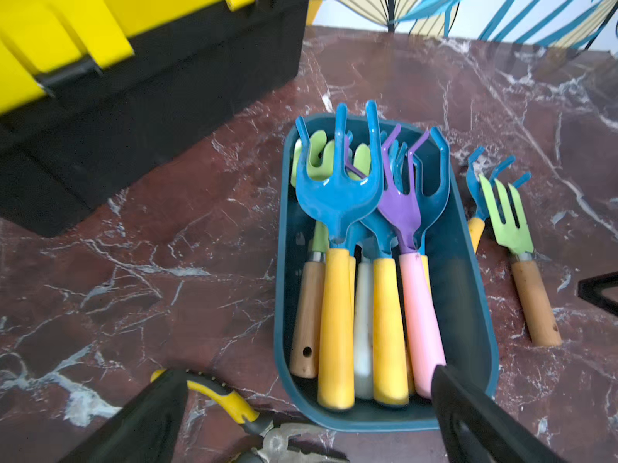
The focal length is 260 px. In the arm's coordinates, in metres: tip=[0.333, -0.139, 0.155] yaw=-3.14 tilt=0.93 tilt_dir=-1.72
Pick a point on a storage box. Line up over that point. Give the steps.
Storage box: pixel (460, 305)
Going straight down, the gripper lands at: (285, 372)
Offset right in the image ≈ 0.150 m
Offset up in the image ≈ 0.047 m
Image right, in the arm's axes = (cos(yaw), sin(yaw)) = (cos(-3.14), sin(-3.14)) = (-1.000, -0.002)
Image up, in the arm's axes = (-sin(yaw), cos(yaw)) = (0.002, -1.000)
Move = offset right · image right + offset up · image up = 0.150 · (-1.000, -0.002) + 0.047 · (0.002, -1.000) = (-0.150, -0.047) m
Target = tip + move = (0.333, -0.139) + (-0.150, -0.047) = (0.183, -0.186) m
Length of the move = √((-0.150)² + (-0.047)²) = 0.157 m
Lined up already (within 0.02 m)? 0.157 ≥ 0.02, so no
